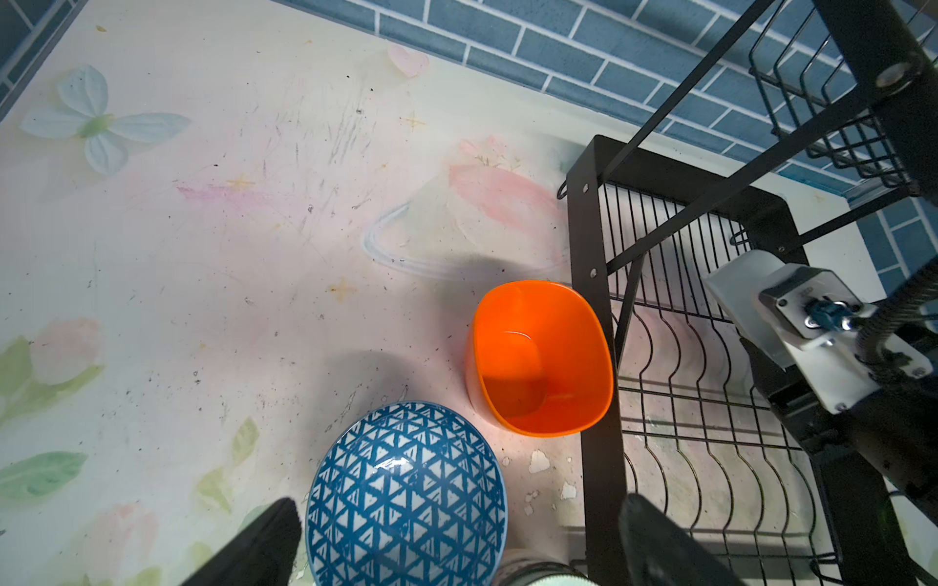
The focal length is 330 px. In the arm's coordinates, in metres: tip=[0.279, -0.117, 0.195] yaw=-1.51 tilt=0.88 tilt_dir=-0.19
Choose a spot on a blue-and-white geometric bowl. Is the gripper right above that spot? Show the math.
Blue-and-white geometric bowl: at (408, 501)
Where the gripper would land: (395, 470)
Error right in the picture ≈ 0.011 m
Error up in the picture ≈ -0.019 m
Picture right, in the arm's axes = (cos(yaw), sin(yaw)) = (cos(-1.51), sin(-1.51)) = (0.061, -0.998)
Picture up, in the arm's axes = (-sin(yaw), cos(yaw)) = (0.998, 0.061)
Move = error right × picture right + error up × picture up = 0.011 × (0.061, -0.998) + (-0.019) × (0.998, 0.061) = (-0.018, -0.012) m
Target = tip + move = (0.279, -0.117) + (-0.018, -0.012) = (0.261, -0.129) m
Distance to move = √((-0.018)² + (-0.012)²) = 0.022 m
Lined up (within 0.02 m)? 0.022 ≥ 0.02, so no
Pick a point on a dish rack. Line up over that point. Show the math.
Dish rack: at (718, 436)
Where the gripper would land: (395, 470)
Error right in the picture ≈ 0.336 m
Error up in the picture ≈ 0.027 m
Picture right, in the arm's axes = (cos(yaw), sin(yaw)) = (cos(-1.51), sin(-1.51)) = (0.061, -0.998)
Picture up, in the arm's axes = (-sin(yaw), cos(yaw)) = (0.998, 0.061)
Move = error right × picture right + error up × picture up = 0.336 × (0.061, -0.998) + 0.027 × (0.998, 0.061) = (0.047, -0.334) m
Target = tip + move = (0.279, -0.117) + (0.047, -0.334) = (0.326, -0.451) m
Distance to move = √(0.047² + (-0.334)²) = 0.337 m
Already lined up (within 0.02 m)? 0.337 ≥ 0.02, so no
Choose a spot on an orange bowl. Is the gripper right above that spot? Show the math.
Orange bowl: at (539, 365)
Where the gripper would land: (395, 470)
Error right in the picture ≈ 0.139 m
Error up in the picture ≈ 0.087 m
Picture right, in the arm's axes = (cos(yaw), sin(yaw)) = (cos(-1.51), sin(-1.51)) = (0.061, -0.998)
Picture up, in the arm's axes = (-sin(yaw), cos(yaw)) = (0.998, 0.061)
Move = error right × picture right + error up × picture up = 0.139 × (0.061, -0.998) + 0.087 × (0.998, 0.061) = (0.095, -0.133) m
Target = tip + move = (0.279, -0.117) + (0.095, -0.133) = (0.374, -0.250) m
Distance to move = √(0.095² + (-0.133)²) = 0.163 m
Lined up (within 0.02 m)? 0.163 ≥ 0.02, so no
